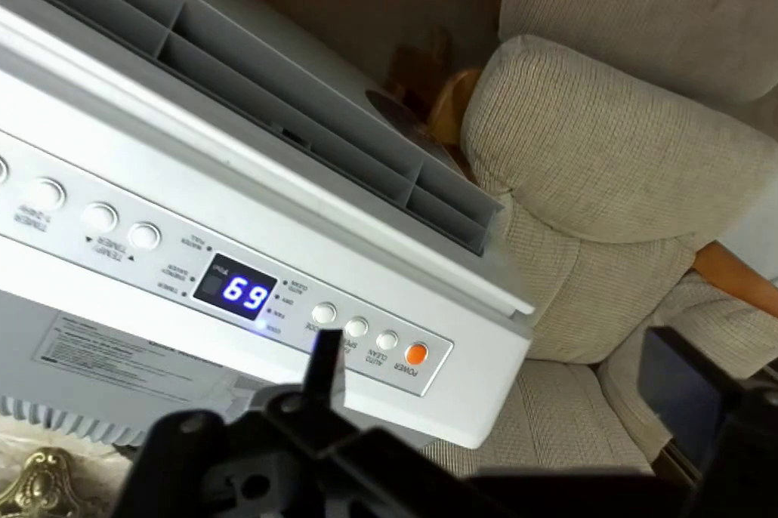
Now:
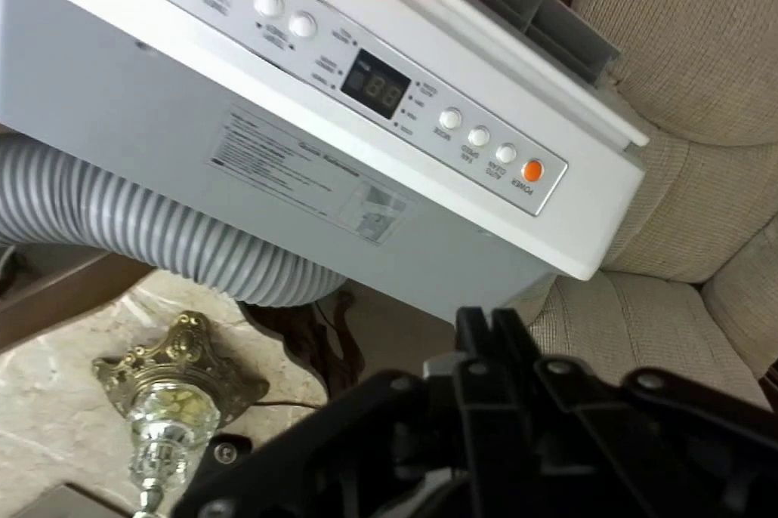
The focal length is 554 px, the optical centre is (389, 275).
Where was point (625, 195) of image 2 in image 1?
[513, 368]
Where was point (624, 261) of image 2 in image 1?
hidden
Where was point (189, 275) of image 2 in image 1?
[40, 421]
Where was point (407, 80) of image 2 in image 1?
[272, 280]
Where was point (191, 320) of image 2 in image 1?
[48, 458]
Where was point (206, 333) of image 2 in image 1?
[67, 471]
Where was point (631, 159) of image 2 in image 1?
[517, 329]
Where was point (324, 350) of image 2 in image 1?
hidden
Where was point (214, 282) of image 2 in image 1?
[74, 427]
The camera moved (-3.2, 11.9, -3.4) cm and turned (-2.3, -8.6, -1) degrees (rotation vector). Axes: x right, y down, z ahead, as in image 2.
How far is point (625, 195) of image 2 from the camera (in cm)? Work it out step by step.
Match in image 1: (513, 368)
Lens distortion: small
Without the rotation = (513, 368) rotated by (2.3, 8.6, 1) degrees = (601, 352)
Disparity in y = 352 - 195 = 157 px
Pixels from centre = 352 - 275 = 77 px
Depth = (focal length * move down - pixels from centre * move ahead) / disparity = (554 * 11.9 - 77 * (-3.4)) / 157 = (6592.6 - (-261.8)) / 157 = 6854.4 / 157 = 43.7 cm
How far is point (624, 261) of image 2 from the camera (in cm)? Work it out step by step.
Match in image 1: hidden, so can't triangulate
Depth: about 92.5 cm
